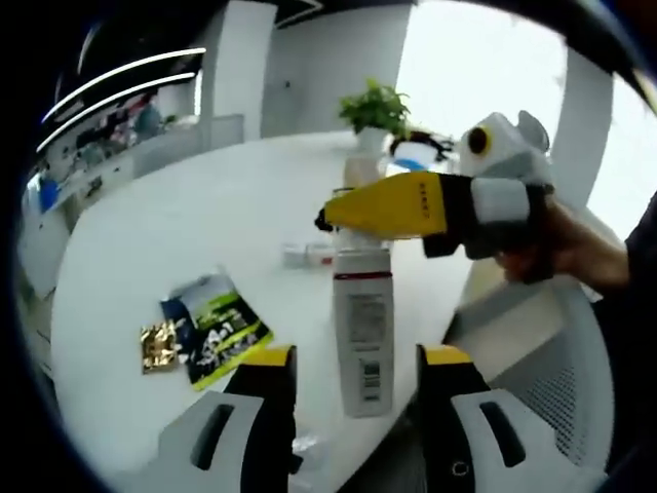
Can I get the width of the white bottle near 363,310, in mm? Approximately 25 millimetres.
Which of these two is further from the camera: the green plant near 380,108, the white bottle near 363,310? Probably the green plant.
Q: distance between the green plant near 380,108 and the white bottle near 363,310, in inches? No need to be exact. Roughly 39 inches in a straight line.
